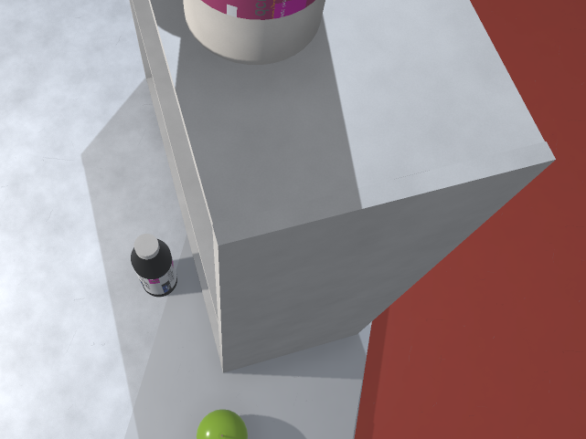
the bottle at (x=154, y=266) / pixel (x=182, y=208) distance: 17.4 cm
d_depth(the bottle at (x=154, y=266), pixel (x=410, y=153)): 38.9 cm
closer to viewer pixel (x=468, y=168) vs pixel (x=230, y=322): Pixel (x=468, y=168)
additional distance pixel (x=182, y=208) beyond pixel (x=186, y=151): 26.2 cm
